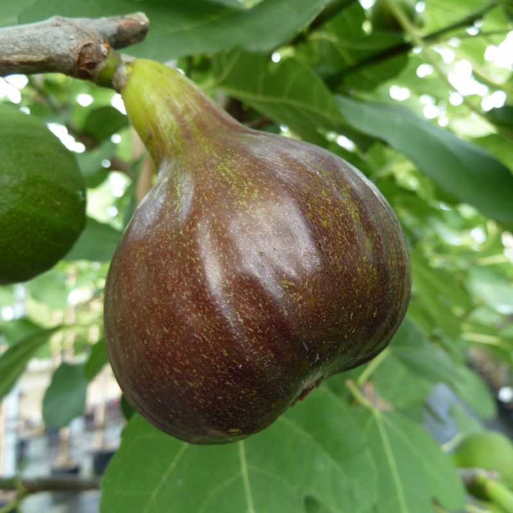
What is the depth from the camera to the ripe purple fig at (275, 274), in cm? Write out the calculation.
Edge pixels: (179, 71), (182, 440)
Real size parallel to the image plane ≈ 5.5 cm
Apparent size = sqrt((182 - 179)^2 + (440 - 71)^2) = 369 px
Focal length ≈ 570 px
Distance = focal length * real size / apparent size = 570 * 5.5 / 369 = 8.5 cm
